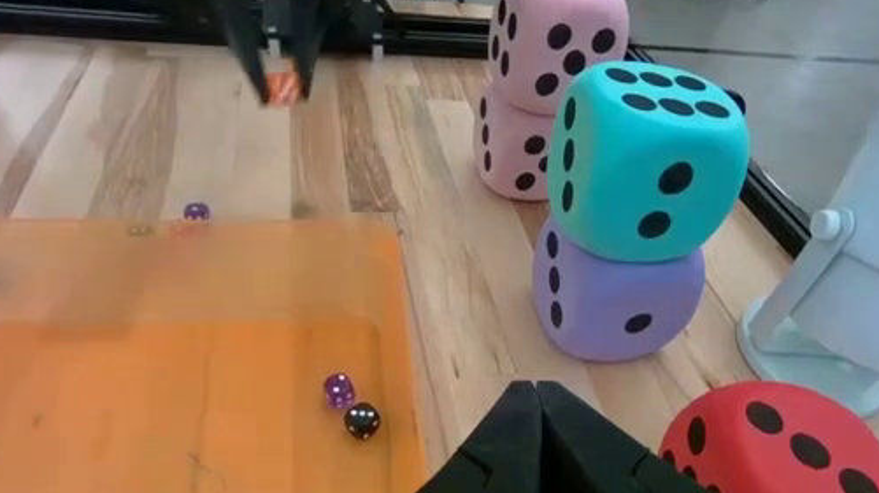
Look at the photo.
If the red die seen at [764, 441]'s image x-coordinate (increasing rightward) were mistakenly reported using the black die seen at [362, 416]'s, would the value be too small or too large?
Too small
Exchanging the teal die seen at [650, 137] with the black die seen at [362, 416], does the black die seen at [362, 416] travel toward the image's left or right side?
Right
From the camera's viewpoint, should the tiny purple die seen at [337, 383] be moved right or left to close the sideways gap to the teal die seen at [650, 137]?
Right
Sweeping your eyes across the image from left to right, which do you reach first, the tiny purple die seen at [337, 383] or the red die seen at [764, 441]?
The tiny purple die
